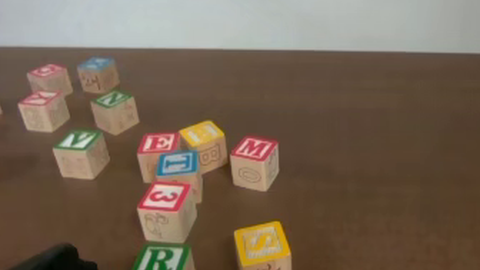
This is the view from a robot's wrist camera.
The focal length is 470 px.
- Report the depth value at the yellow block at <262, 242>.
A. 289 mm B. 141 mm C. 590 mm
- A
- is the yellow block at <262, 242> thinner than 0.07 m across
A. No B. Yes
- B
